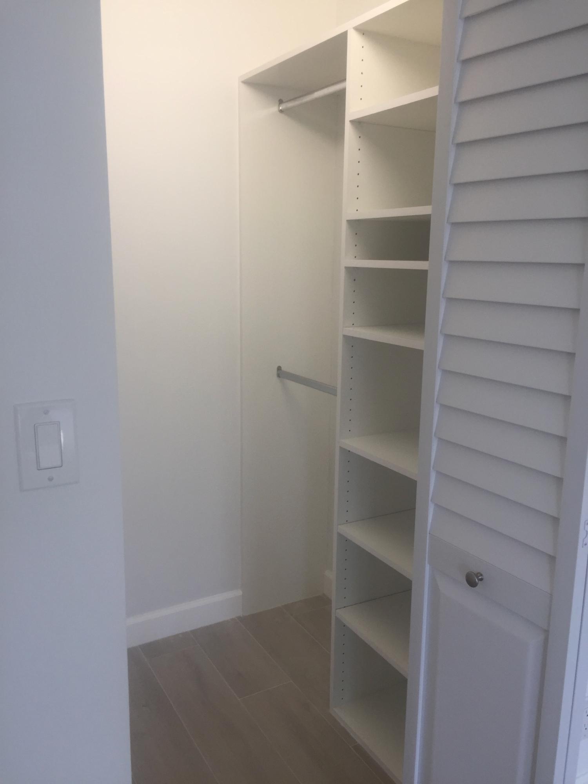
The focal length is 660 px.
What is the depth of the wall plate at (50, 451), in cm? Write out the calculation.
Edge pixels: (46, 401), (46, 488)
True size ≈ 12.0 cm
Apparent size = 488 - 401 = 87 px
Depth = focal length · true size / apparent size = 660 · 12.0 / 87 = 91.0 cm
